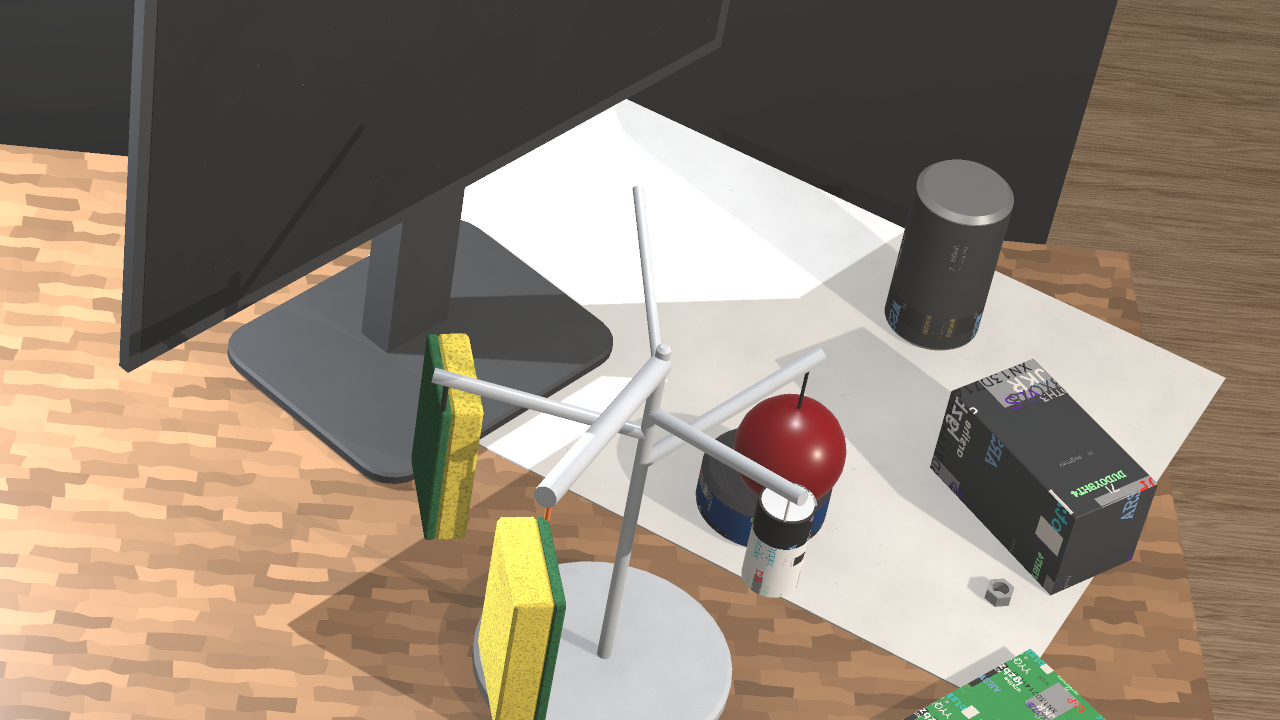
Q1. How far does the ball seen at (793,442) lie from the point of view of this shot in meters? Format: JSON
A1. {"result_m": 1.91}

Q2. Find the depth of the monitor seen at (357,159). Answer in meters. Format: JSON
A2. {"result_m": 1.99}

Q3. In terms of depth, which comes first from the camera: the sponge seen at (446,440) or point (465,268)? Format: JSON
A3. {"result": "sponge seen at (446,440)"}

